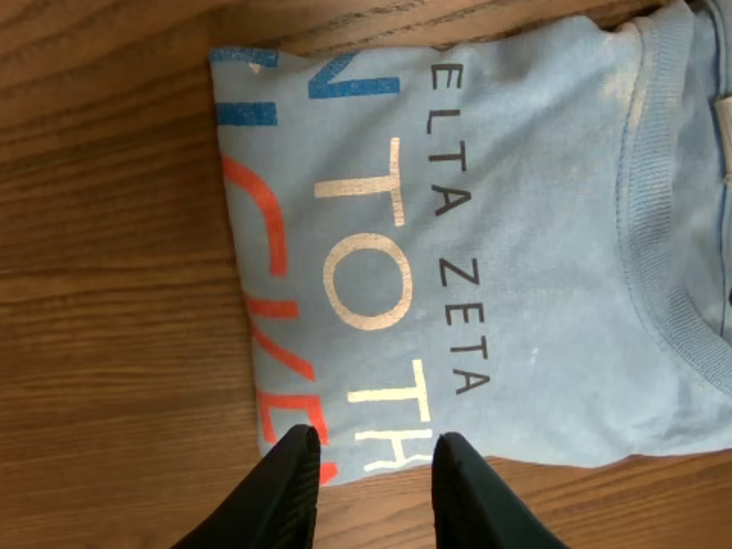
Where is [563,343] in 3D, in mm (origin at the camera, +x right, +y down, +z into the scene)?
(81, 28, 200)

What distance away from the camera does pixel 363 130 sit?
178mm

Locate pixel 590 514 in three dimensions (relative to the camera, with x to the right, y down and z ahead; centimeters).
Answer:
(14.4, 15.4, 31.1)

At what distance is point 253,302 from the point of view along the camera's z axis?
20.0 cm

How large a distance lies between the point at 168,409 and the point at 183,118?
139 mm

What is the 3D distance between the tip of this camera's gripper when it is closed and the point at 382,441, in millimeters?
123

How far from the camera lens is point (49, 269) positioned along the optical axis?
0.687 ft

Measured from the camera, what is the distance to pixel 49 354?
0.225 meters

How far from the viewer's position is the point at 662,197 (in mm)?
186

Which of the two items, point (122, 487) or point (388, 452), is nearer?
point (388, 452)

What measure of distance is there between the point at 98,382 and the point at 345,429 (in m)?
0.120

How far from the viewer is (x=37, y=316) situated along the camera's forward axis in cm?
21.7

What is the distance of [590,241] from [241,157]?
13.5 centimetres

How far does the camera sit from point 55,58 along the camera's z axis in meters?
0.178

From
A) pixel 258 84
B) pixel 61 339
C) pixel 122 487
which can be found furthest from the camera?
pixel 122 487

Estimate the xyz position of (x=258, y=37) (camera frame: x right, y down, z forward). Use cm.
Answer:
(-3.9, -8.7, 18.2)

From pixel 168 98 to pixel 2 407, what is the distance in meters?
0.167

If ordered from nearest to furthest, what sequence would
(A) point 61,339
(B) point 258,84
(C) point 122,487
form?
1. (B) point 258,84
2. (A) point 61,339
3. (C) point 122,487

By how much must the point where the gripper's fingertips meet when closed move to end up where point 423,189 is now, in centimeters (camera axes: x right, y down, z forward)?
(1.9, -6.5, 8.4)

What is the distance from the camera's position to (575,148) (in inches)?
7.09

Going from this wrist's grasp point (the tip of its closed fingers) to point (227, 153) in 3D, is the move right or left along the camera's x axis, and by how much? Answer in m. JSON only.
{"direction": "left", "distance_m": 0.053}

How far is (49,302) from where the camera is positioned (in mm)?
215

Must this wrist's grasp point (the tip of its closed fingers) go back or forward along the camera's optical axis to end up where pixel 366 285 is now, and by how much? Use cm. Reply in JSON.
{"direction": "forward", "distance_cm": 9.2}

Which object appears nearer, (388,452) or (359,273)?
(359,273)

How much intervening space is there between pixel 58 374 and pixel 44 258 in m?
0.058

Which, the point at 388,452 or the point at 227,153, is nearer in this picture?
the point at 227,153

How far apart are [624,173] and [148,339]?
0.212 m
